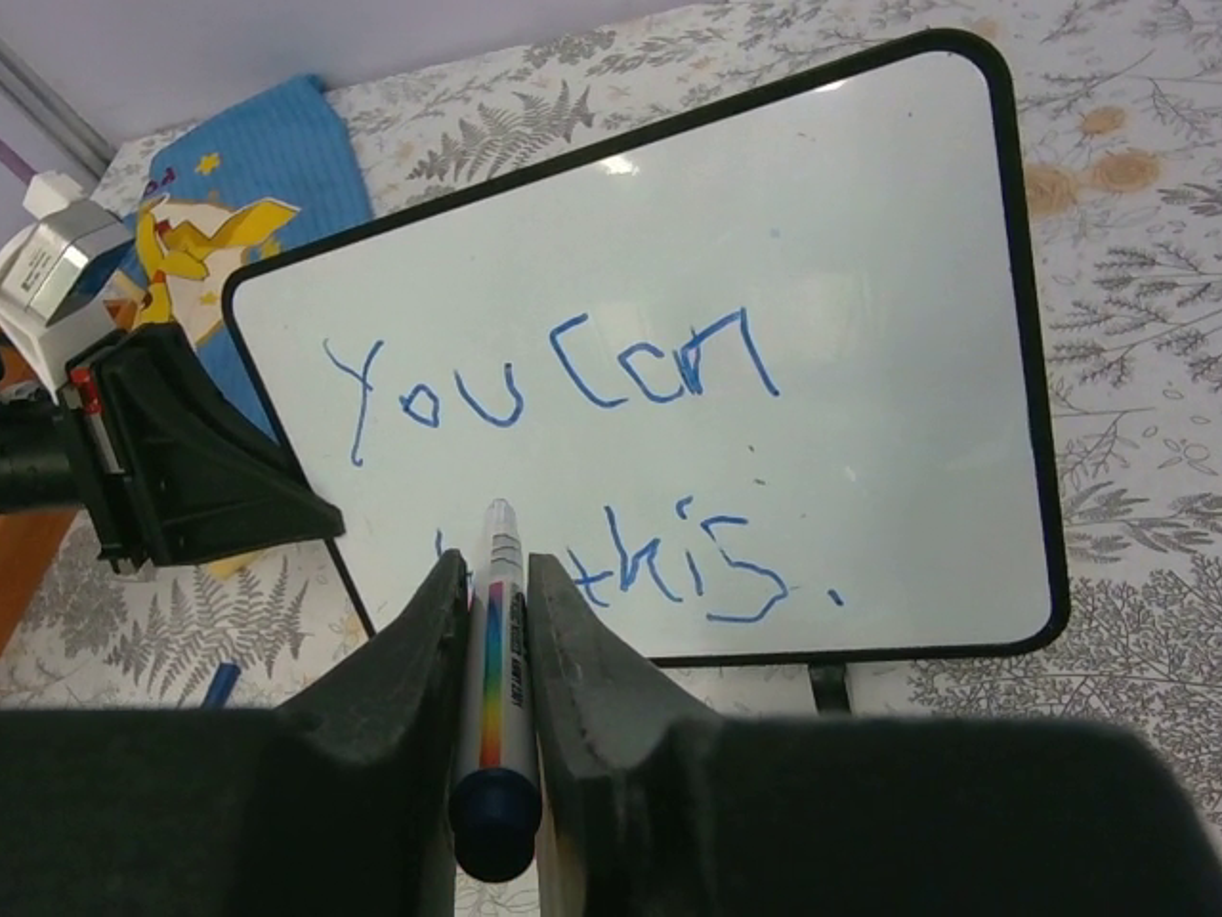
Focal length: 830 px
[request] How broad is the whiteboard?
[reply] Maybe 29.1 cm.
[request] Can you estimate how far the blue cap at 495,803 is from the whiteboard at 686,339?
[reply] About 22.5 cm, straight-line.
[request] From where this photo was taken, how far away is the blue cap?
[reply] Roughly 8.6 cm from the viewpoint.
